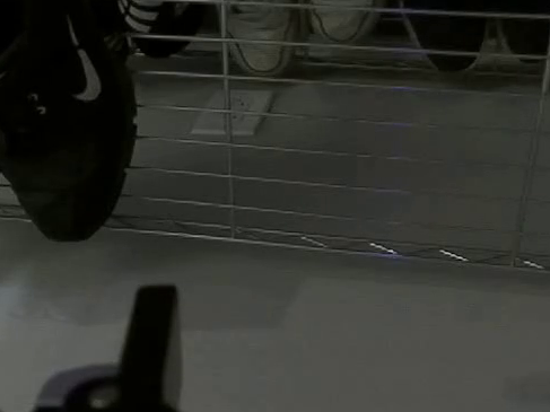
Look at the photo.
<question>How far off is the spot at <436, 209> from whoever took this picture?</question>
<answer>59.6 centimetres</answer>
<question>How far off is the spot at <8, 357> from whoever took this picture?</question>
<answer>46.4 centimetres</answer>
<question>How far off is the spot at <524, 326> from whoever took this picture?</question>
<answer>49.4 centimetres</answer>
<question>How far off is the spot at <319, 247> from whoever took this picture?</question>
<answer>55.4 centimetres</answer>
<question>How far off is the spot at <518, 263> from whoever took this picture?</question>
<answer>53.3 centimetres</answer>
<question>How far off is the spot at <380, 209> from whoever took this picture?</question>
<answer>59.5 centimetres</answer>
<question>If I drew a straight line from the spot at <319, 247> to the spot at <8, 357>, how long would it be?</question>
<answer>21.0 centimetres</answer>
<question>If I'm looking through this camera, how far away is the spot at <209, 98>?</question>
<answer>74.5 centimetres</answer>
